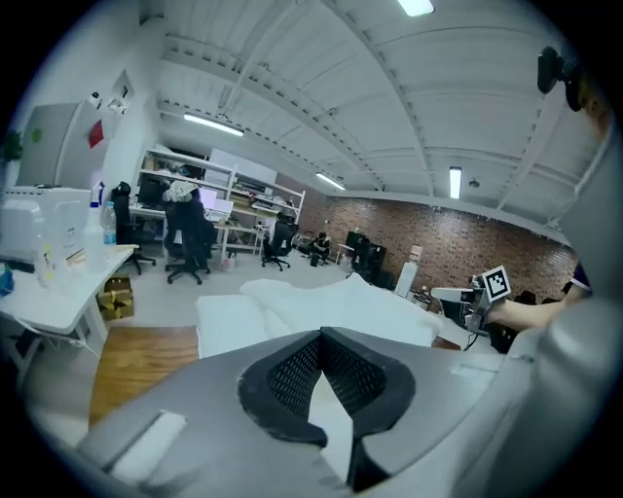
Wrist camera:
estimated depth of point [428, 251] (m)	3.14
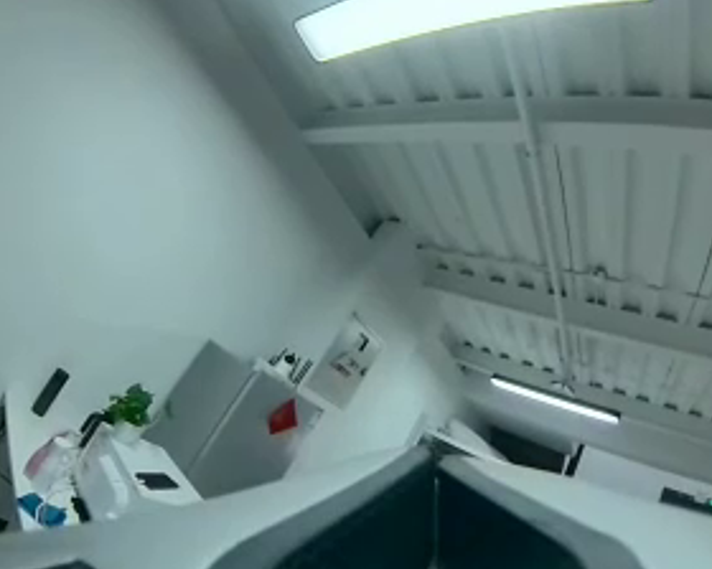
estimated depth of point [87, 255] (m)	1.60
